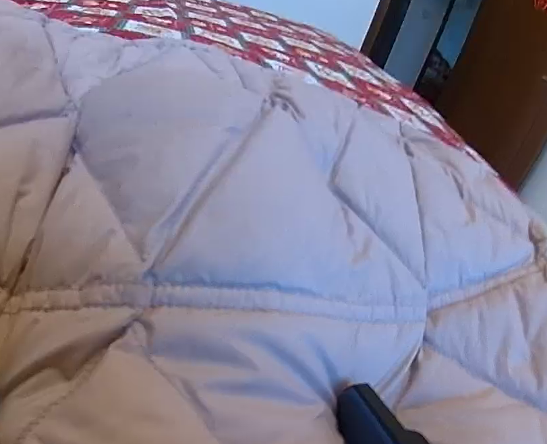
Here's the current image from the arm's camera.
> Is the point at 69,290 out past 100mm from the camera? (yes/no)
no
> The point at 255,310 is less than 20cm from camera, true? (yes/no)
yes
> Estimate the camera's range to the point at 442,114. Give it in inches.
104.9in
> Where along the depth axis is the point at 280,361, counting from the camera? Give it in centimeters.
9.2cm
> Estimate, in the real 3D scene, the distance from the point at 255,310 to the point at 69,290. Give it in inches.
1.7in
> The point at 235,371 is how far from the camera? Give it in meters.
0.086m
